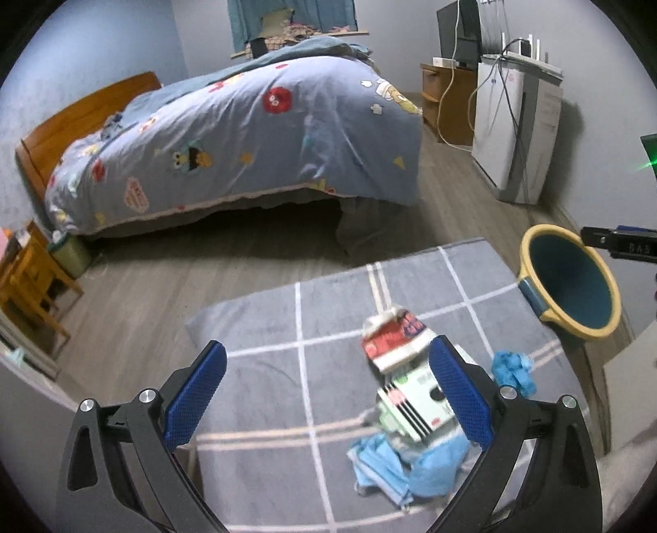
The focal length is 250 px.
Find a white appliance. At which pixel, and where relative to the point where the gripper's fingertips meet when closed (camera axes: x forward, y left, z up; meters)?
(513, 135), offset (0.512, -0.678, 0.531)

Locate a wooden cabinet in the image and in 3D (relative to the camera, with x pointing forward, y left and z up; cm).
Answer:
(447, 102), at (108.8, -67.7, 96.0)

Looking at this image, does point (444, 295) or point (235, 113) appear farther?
point (235, 113)

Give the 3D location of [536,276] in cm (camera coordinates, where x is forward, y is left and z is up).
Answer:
(29.2, -32.2, -1.0)

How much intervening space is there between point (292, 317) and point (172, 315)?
0.55 metres

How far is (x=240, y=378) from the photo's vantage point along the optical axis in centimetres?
30.1

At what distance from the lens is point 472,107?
3.443 ft

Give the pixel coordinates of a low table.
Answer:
[328, 311]

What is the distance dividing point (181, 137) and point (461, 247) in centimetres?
78.4

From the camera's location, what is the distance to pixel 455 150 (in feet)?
3.98

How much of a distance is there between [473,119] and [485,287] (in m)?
1.32

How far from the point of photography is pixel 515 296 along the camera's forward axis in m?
0.31

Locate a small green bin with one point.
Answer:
[71, 254]

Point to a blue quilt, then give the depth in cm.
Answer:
(246, 135), 56.7 cm

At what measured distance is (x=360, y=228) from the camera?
744 millimetres

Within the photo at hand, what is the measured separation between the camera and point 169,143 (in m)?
0.59

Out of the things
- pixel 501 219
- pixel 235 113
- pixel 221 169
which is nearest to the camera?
pixel 235 113

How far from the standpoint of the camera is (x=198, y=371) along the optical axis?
81mm

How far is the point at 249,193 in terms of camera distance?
0.67m

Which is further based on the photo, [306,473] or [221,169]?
[221,169]

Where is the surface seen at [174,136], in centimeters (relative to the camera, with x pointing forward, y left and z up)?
(58.4, 47.1, 40.9)

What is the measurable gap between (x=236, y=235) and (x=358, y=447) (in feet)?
2.75
